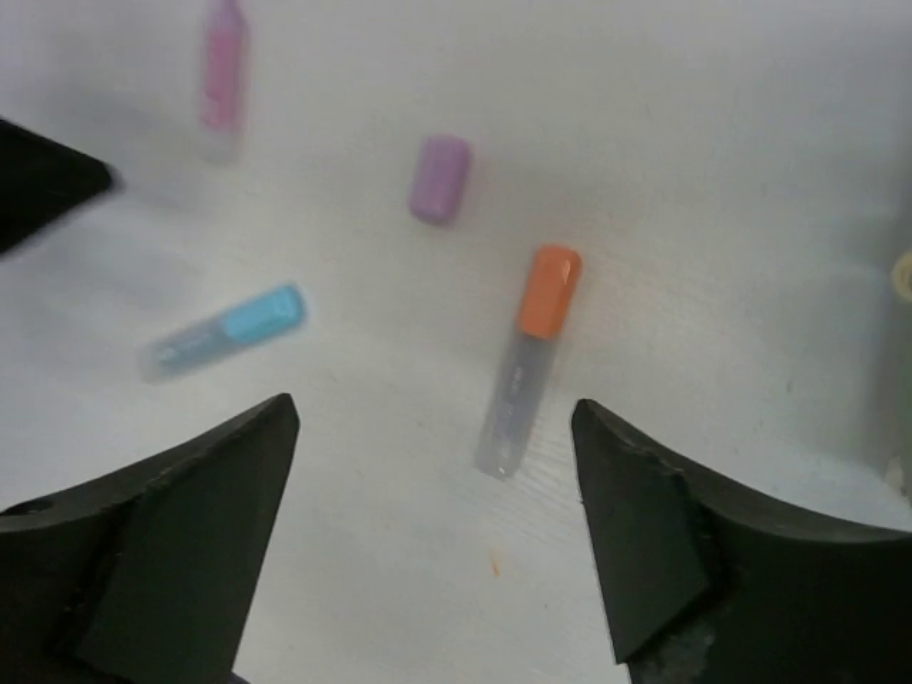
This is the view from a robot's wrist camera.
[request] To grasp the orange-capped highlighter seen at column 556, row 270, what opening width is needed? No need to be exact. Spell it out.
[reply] Two centimetres.
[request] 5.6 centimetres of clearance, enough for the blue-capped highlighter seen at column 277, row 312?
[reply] Yes.
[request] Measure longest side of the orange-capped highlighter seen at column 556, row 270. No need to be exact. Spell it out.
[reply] Twelve centimetres.
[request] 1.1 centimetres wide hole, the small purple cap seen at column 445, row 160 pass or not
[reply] No.
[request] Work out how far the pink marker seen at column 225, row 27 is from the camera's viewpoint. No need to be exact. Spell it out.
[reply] Thirty-three centimetres.
